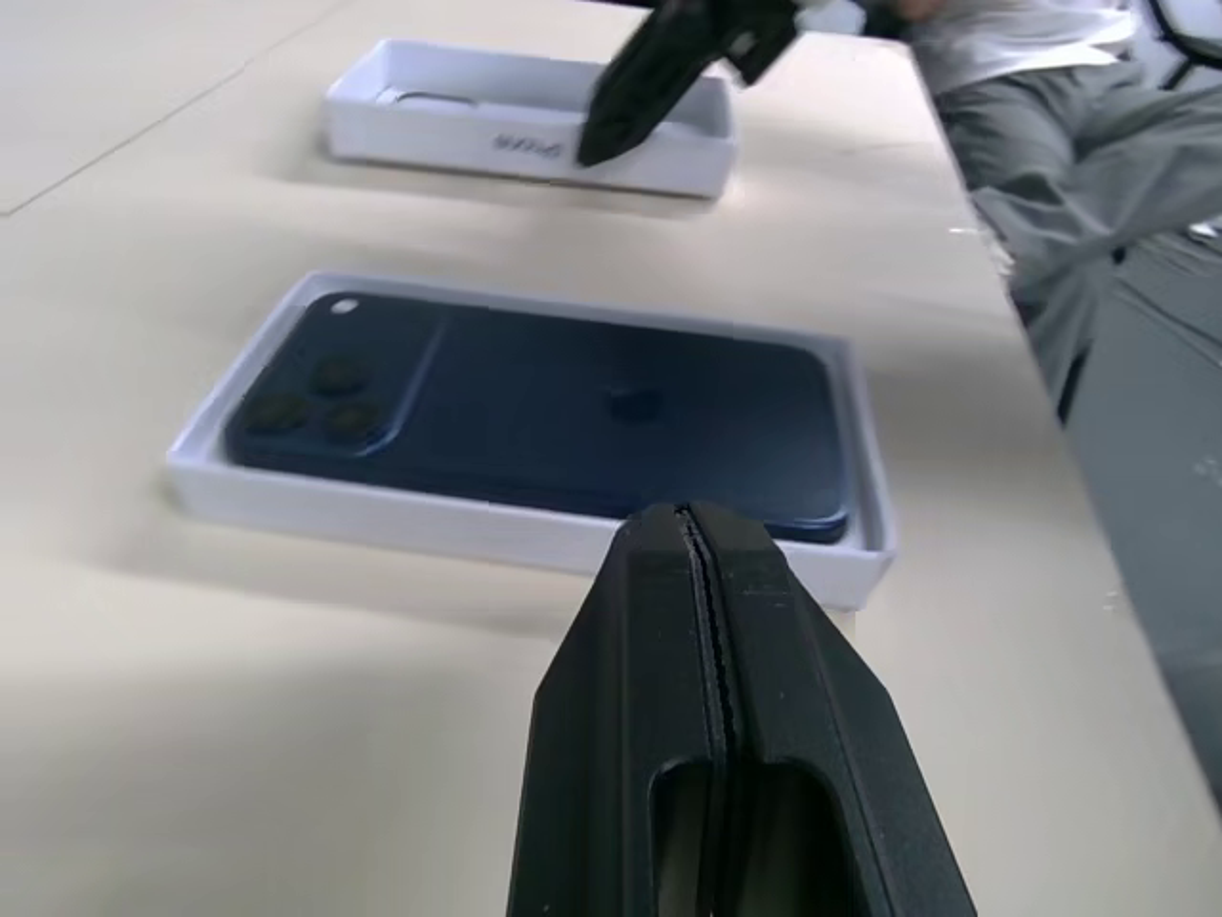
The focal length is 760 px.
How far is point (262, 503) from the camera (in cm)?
17.7
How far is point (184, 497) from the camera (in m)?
0.18
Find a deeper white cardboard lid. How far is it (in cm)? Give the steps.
Location: (440, 128)
Edge pixels: (328, 95), (736, 140)
Apparent span = √((736 - 328)² + (140 - 95)²) = 410 px
True span ≈ 17.7 cm
Depth = focal length × true span / apparent span = 760 × 17.7 / 410 = 32.8 cm
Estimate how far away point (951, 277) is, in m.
0.31
